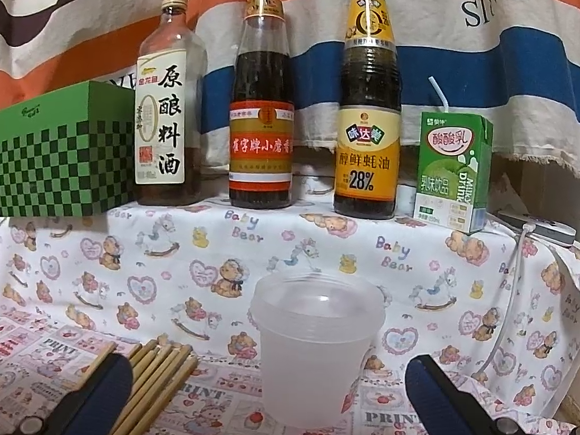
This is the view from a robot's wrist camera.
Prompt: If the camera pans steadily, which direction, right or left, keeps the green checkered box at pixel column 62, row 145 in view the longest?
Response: Left

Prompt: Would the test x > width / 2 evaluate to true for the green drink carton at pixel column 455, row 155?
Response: Yes

